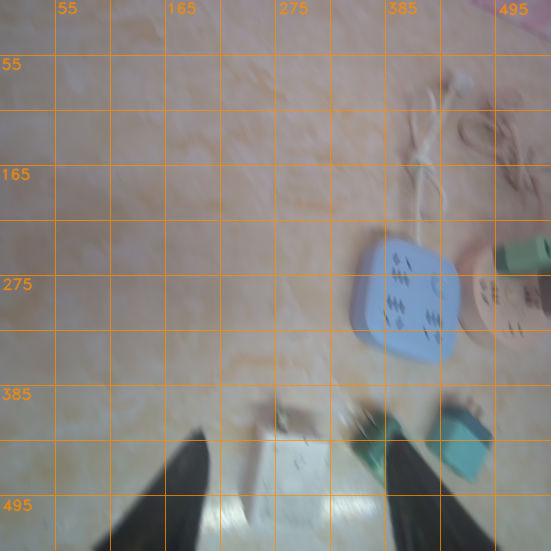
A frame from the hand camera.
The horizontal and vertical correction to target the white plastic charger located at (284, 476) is 5mm to the left and 131mm down.
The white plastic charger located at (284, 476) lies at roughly 220mm from the camera.
